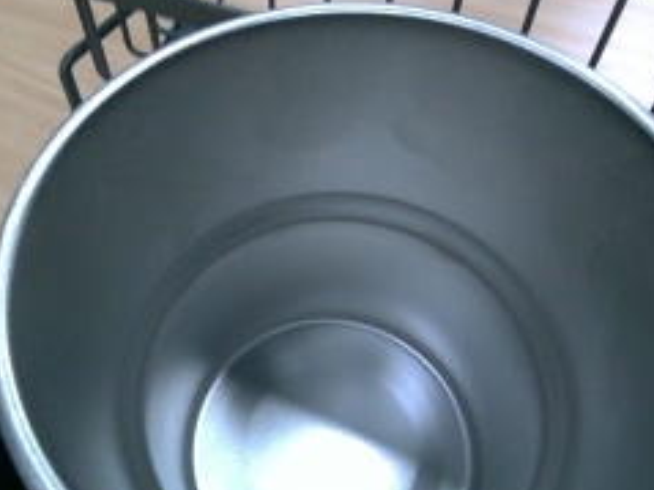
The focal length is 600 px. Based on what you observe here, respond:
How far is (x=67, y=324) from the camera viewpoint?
6.2 centimetres

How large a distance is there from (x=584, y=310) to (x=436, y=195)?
0.081 ft

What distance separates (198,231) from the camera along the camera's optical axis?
8.3cm

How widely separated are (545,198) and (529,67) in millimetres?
16

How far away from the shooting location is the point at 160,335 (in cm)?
8.4

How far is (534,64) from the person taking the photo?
6.8 cm

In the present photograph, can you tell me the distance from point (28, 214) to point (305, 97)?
0.124 ft

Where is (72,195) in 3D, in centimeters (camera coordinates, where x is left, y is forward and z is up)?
(2.7, 6.2, 0.5)

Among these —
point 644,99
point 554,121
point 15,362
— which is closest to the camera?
point 15,362

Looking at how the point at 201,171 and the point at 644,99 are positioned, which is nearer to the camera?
the point at 201,171

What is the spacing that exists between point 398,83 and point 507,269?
29mm

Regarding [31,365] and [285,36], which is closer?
[31,365]

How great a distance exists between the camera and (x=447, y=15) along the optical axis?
70 mm

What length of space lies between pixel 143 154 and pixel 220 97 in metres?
0.012

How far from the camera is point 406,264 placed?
95 millimetres

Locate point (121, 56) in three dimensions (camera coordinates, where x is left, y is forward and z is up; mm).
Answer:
(117, 333, 107)

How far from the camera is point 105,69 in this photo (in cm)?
23.7

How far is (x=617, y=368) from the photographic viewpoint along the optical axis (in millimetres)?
68

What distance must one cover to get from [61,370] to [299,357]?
52 mm

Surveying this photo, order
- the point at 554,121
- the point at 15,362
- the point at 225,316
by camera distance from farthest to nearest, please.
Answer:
the point at 225,316 > the point at 554,121 > the point at 15,362

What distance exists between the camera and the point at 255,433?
99 mm

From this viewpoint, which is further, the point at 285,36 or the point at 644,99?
the point at 644,99

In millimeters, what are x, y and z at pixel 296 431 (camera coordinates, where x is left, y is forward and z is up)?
(5, 100, -32)
